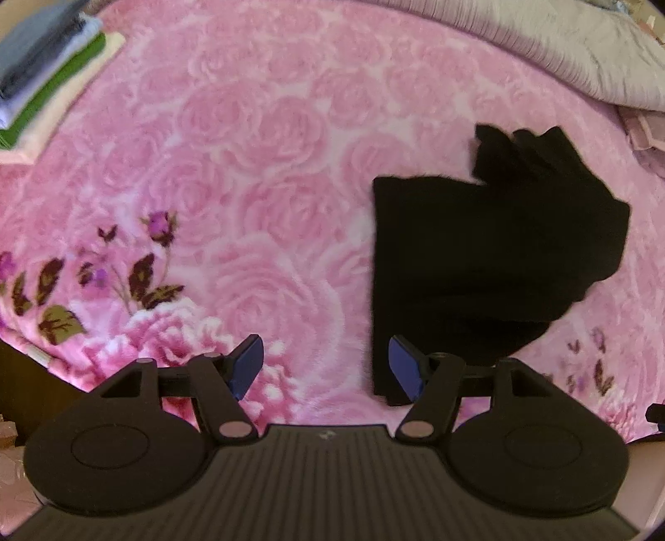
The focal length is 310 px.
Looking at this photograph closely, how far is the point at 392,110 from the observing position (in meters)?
0.406

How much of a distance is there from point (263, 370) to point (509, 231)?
333mm

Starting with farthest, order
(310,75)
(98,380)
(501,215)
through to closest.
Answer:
(310,75) > (501,215) > (98,380)

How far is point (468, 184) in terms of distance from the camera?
36.2cm

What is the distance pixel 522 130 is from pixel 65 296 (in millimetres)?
709

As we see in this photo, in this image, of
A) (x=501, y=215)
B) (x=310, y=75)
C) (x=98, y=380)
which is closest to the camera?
(x=98, y=380)

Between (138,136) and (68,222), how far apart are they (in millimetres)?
148

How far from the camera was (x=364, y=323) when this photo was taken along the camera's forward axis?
0.305m

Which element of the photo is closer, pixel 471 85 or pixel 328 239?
pixel 328 239

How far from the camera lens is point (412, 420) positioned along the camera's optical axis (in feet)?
0.214

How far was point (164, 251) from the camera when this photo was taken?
0.299 m

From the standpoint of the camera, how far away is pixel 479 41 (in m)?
0.503

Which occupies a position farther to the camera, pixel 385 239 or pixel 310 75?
pixel 310 75

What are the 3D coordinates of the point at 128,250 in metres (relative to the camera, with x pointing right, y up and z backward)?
(-0.216, 0.019, -0.292)

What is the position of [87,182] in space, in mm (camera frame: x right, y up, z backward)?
(-313, 113, -309)

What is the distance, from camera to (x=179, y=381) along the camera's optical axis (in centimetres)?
8.6

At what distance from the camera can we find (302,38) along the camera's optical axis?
1.440 feet

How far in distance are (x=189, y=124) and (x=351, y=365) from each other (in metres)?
0.358

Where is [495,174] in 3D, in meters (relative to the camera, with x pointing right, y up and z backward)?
(0.236, 0.130, -0.376)

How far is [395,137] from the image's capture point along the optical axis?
39.0cm

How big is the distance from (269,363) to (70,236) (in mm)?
288

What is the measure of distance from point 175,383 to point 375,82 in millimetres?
483

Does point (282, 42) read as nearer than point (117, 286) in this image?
No
